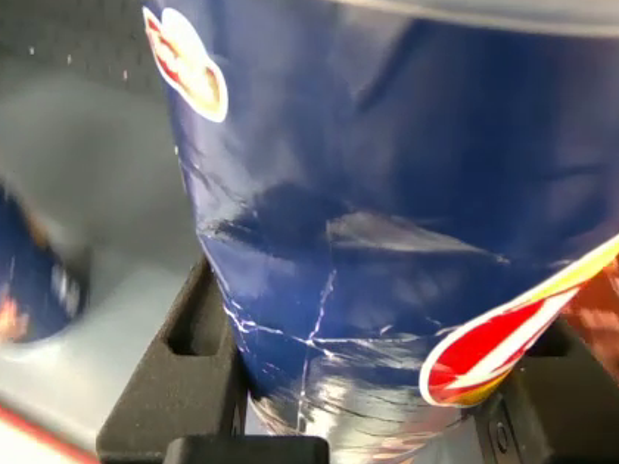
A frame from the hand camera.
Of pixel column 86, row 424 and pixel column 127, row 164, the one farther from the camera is pixel column 127, row 164.
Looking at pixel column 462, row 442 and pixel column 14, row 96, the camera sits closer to pixel column 462, row 442.
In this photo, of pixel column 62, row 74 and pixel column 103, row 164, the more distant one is pixel column 62, row 74.
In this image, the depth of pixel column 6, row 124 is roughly 483 mm.
